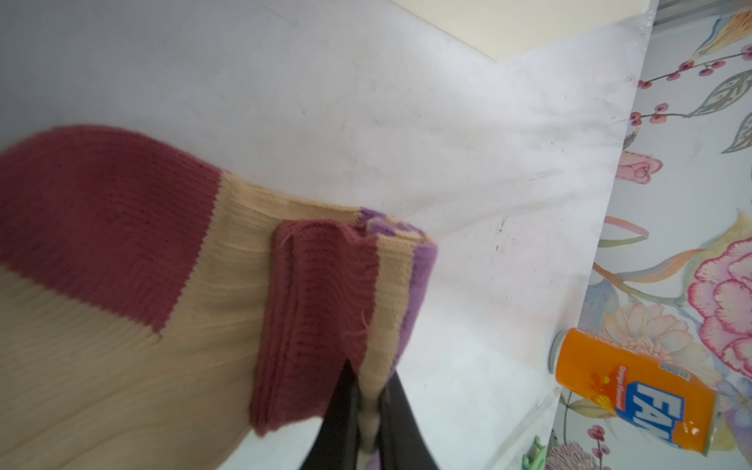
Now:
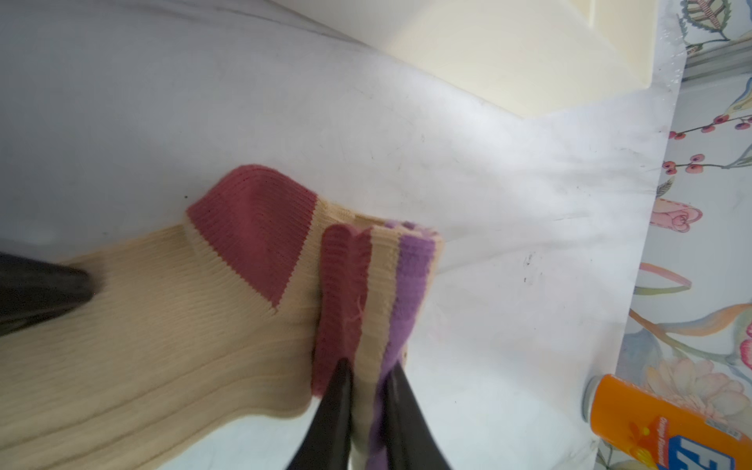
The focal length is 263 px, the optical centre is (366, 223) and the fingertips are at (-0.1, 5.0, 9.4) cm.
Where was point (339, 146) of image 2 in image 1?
[251, 97]
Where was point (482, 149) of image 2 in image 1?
[449, 100]
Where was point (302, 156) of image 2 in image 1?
[189, 112]
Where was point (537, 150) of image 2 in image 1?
[511, 101]
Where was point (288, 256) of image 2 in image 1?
[178, 260]
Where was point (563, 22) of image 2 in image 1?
out of view
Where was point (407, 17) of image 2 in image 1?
out of view
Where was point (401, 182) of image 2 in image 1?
[347, 145]
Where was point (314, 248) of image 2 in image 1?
[219, 247]
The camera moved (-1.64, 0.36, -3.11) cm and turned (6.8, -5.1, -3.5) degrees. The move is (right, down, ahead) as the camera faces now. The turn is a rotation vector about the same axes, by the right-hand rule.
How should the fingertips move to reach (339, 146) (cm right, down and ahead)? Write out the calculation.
Same point in image 1: (251, 97)
Lens distortion: small
With the camera's turn undone = (251, 97) rotated by (-6.8, 5.1, 3.5) degrees = (289, 131)
Disparity in x = 289 - 339 = -50 px
Pixels from centre = 289 - 366 = -77 px
Depth = (focal length * move right - pixels from centre * move ahead) / disparity = (263 * (-1.64) - (-77) * (-3.11)) / (-50) = (-431.32 - 239.47) / (-50) = -670.79 / (-50) = 13.4 cm
Right of the camera: about -1.4 cm
Down from the camera: about -3.6 cm
Offset = (right, down, depth) - fingertips = (-1.4, -3.6, 13.4) - (-0.1, 5.0, 9.4) = (-1.3, -8.6, 4.0) cm
Between the fingers? no
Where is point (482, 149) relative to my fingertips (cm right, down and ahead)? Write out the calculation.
Same point in image 1: (449, 100)
Lens distortion: small, but non-square pixels can throw off triangulation
Depth: about 18.6 cm
Right of the camera: about 8.2 cm
Down from the camera: about -4.8 cm
Offset = (right, down, depth) - fingertips = (8.2, -4.8, 18.6) - (-0.1, 5.0, 9.4) = (8.3, -9.8, 9.2) cm
Between the fingers? no
